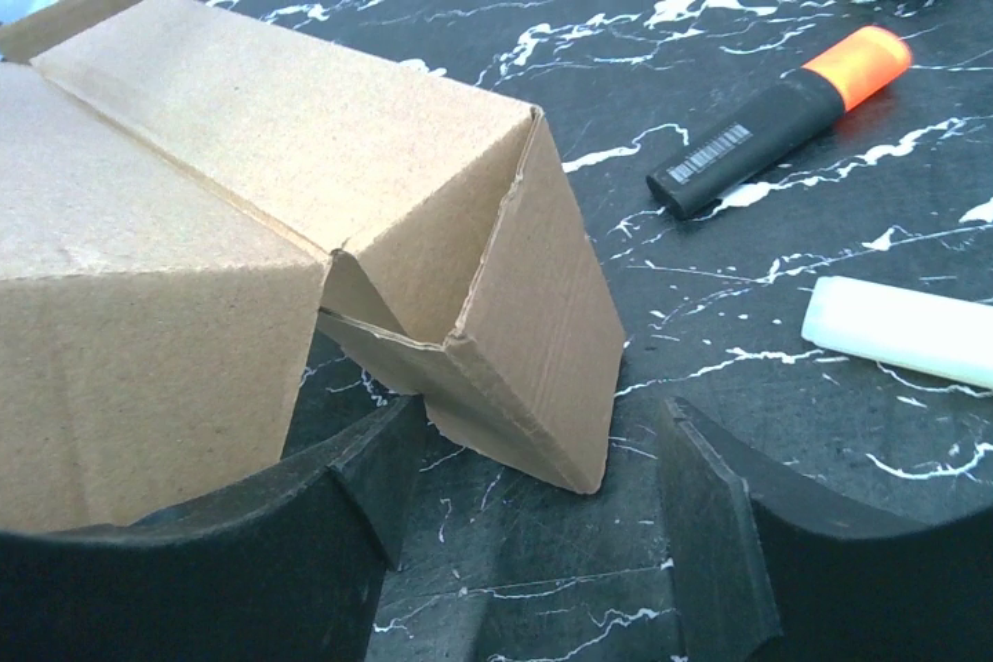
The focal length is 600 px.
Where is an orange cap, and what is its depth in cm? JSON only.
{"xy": [861, 65], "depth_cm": 21.8}
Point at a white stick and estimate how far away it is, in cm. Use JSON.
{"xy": [975, 352], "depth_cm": 16.0}
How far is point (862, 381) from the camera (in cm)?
17.6
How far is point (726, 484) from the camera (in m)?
0.09
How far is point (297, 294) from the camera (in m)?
0.10
